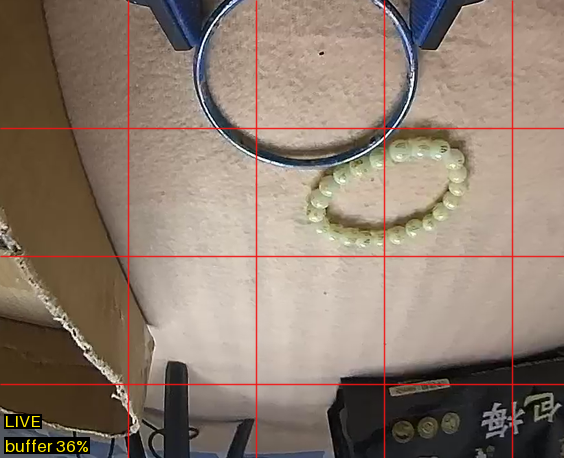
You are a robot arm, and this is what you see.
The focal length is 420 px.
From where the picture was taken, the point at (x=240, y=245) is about 18.4 centimetres away.
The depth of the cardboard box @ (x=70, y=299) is 11.8 centimetres.
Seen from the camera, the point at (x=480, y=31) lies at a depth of 11.4 centimetres.
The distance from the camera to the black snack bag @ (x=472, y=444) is 26.7 centimetres.
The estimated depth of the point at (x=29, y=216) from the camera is 9.8 centimetres.
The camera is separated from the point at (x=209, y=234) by 17.9 centimetres.
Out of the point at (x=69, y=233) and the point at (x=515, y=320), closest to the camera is the point at (x=69, y=233).
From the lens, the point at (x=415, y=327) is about 24.5 centimetres away.
